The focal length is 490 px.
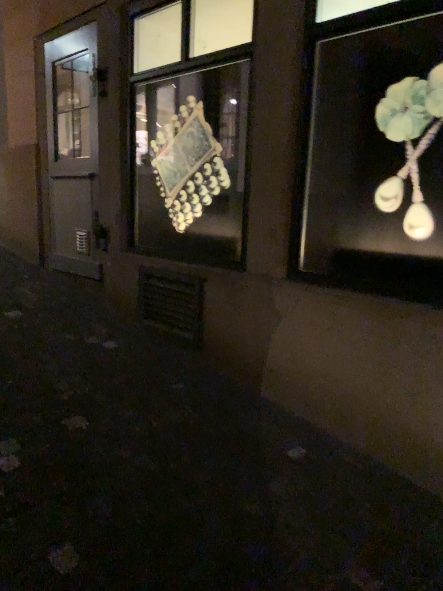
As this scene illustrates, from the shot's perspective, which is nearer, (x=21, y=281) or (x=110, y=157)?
(x=110, y=157)

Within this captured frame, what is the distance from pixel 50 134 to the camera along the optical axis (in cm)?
430

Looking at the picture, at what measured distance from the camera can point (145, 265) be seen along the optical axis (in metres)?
3.36

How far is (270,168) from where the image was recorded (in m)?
2.53

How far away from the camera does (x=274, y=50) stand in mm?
2438

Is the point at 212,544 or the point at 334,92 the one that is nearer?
the point at 212,544

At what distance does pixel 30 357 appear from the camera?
2822mm

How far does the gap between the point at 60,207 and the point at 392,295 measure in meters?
3.16

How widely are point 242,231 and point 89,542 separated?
5.61ft

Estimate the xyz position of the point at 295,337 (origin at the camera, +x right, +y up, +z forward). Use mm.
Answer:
(379, -244, 2473)

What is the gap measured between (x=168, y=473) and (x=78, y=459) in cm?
37

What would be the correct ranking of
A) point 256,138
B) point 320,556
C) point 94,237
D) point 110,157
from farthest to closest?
point 94,237 → point 110,157 → point 256,138 → point 320,556

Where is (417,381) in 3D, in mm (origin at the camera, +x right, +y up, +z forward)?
(813, -379, 2010)

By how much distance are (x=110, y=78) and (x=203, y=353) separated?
2158 millimetres

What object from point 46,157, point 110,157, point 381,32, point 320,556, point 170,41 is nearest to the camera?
point 320,556

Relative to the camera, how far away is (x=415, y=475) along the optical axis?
2.06 m

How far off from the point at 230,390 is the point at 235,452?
0.59 metres

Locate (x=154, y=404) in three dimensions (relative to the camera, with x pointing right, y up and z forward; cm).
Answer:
(-34, -58, 248)

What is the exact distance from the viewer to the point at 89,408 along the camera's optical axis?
7.77ft

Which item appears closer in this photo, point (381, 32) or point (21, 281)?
point (381, 32)

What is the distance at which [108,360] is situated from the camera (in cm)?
292

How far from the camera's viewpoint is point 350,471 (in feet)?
6.91

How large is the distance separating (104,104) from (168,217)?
3.88ft
